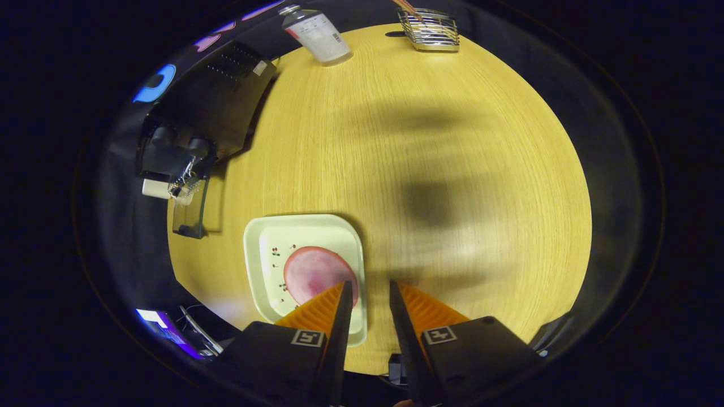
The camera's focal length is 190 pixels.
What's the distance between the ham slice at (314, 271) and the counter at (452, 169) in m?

Close to 0.166 meters.

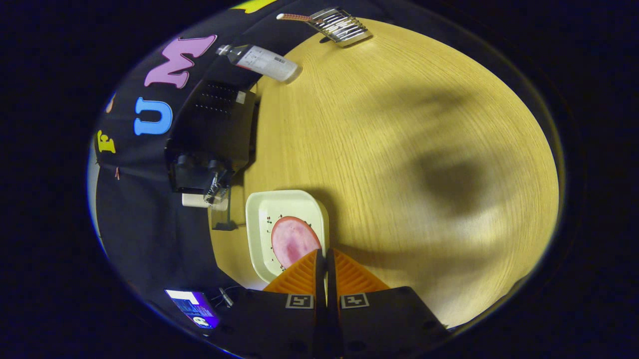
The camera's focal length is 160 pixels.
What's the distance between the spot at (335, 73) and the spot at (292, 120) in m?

Close to 0.118 meters.

